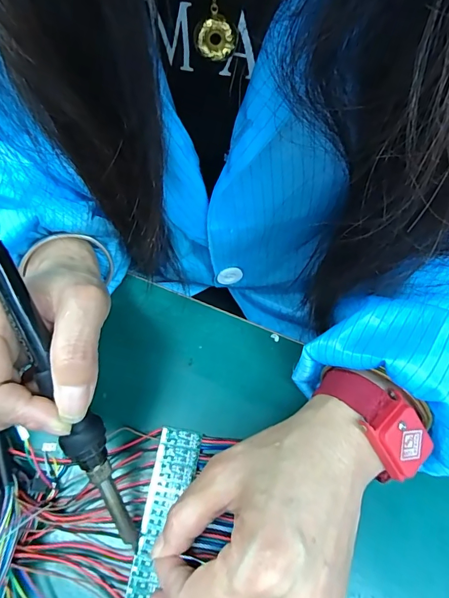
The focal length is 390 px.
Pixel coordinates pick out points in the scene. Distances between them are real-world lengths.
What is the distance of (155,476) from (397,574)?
0.473 feet

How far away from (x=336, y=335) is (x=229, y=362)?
88mm

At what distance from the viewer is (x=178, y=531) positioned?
0.21 metres

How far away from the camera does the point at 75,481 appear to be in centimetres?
25.8

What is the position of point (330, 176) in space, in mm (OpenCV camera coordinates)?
(55, -64, 198)

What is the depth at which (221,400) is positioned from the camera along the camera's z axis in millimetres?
272

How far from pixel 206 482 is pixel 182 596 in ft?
0.15

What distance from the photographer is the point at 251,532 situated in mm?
183

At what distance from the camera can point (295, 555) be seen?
0.586 ft

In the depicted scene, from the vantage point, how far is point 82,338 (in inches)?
7.60

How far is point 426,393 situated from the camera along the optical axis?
196 millimetres

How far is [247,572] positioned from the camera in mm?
175

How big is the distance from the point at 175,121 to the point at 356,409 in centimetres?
17.3

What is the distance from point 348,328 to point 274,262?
0.09 m

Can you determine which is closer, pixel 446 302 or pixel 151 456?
pixel 446 302

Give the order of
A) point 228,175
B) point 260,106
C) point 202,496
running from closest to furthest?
point 260,106, point 228,175, point 202,496

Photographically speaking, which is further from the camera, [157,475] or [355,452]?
[157,475]

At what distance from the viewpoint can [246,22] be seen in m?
0.17

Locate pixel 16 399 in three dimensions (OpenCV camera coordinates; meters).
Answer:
(-0.095, 0.045, 0.184)

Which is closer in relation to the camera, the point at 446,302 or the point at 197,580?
the point at 197,580

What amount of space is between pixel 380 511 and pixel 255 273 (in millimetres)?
169

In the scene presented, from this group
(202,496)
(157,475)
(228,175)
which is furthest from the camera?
(157,475)

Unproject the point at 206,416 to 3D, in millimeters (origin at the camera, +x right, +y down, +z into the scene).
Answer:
(-12, 76, 268)
